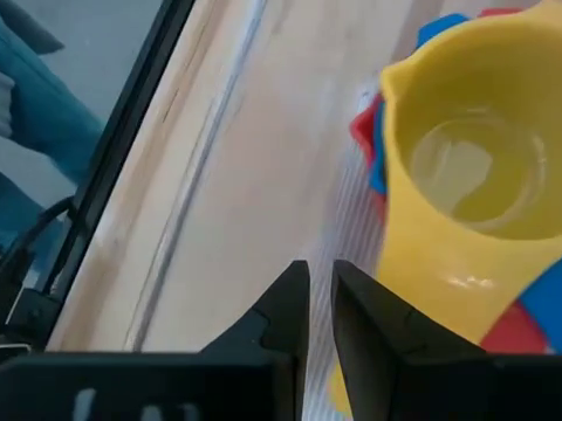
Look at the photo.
- What's the depth of the point at column 184, row 223 in this frame in inches? Reply in plain English.
- 7.9 inches from the camera.
- I want the depth gap: how far behind the point at column 518, row 244 is the point at column 536, row 110 in inches? Reply in plain English.
- by 0.9 inches
- How far away from the viewer does the point at column 29, row 322 sit in inches? Reply in plain English.
- Maybe 7.7 inches.
- what depth is the point at column 395, row 305 at
Give it in inches. Reply in plain English.
- I'd say 3.0 inches.
